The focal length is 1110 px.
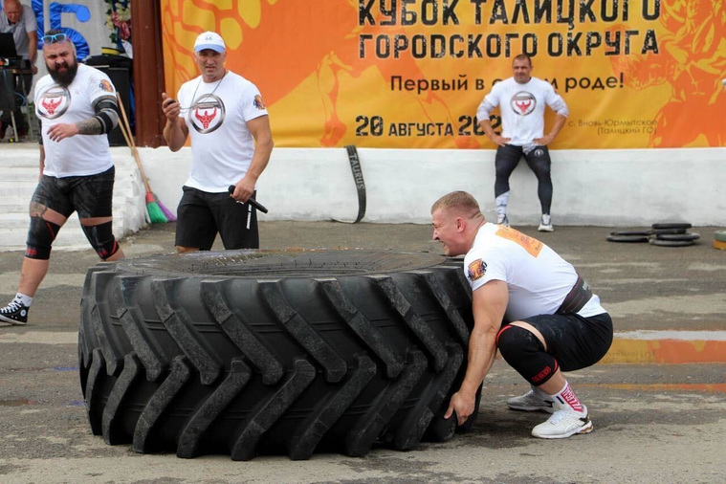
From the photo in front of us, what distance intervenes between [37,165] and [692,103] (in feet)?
23.8

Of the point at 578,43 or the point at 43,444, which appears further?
the point at 578,43

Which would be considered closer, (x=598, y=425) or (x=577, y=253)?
(x=598, y=425)

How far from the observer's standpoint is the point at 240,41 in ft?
41.2

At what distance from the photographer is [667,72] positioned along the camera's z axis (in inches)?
482

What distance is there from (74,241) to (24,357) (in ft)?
14.6

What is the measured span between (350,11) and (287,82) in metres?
1.08

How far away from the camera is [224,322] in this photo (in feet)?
13.2

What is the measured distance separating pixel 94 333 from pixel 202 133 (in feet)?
8.73

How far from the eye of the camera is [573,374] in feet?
19.2

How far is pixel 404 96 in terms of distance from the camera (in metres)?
12.5

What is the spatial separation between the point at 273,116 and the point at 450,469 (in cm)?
900

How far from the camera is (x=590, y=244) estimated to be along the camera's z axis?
11.0 metres

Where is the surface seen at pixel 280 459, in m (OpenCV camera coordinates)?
(-0.31, 0.83, 4.21)

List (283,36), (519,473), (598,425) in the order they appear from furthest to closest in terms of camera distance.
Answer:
1. (283,36)
2. (598,425)
3. (519,473)

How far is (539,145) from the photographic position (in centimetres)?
1211

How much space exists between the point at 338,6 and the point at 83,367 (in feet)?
27.9

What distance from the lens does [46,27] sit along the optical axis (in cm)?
1525

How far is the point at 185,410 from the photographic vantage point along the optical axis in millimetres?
4180

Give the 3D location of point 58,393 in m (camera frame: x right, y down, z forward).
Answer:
(-1.49, 0.75, 5.45)

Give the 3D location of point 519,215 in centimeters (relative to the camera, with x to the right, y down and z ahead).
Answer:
(175, -29, 1240)

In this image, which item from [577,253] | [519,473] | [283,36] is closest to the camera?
[519,473]
